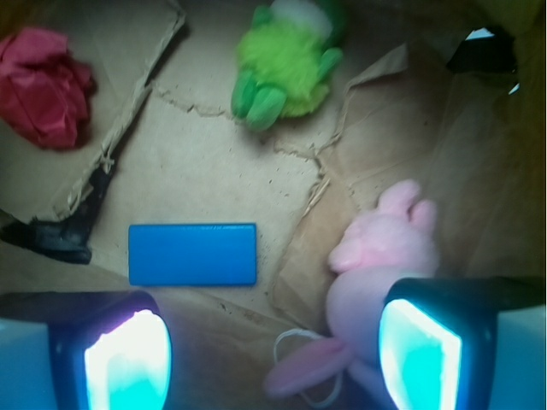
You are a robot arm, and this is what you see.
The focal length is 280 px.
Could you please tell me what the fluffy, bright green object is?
It is a small plush toy.
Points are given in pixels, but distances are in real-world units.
Work out how far the spot at (319, 329) is from the spot at (189, 298).
~6.8 centimetres
Estimate the distance from the camera to the spot at (226, 307).
~14.5 centimetres
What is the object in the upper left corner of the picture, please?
A crumpled red wad, possibly paper
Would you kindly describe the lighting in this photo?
The scene is rather dim overall, with bright cyan glows on the gripper's fingertips at the bottom.
For this image, determine the depth of the pink bunny at (385, 257).
~11.7 centimetres
Find the real distance, not the image one, between the spot at (473, 69) and the pink bunny at (385, 257).
~10.8 centimetres
